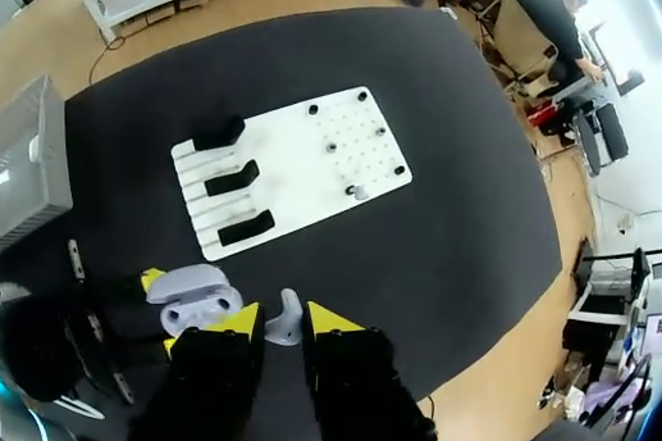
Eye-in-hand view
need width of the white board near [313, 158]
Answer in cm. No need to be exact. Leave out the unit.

16

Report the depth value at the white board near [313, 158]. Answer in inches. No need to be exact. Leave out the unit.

14

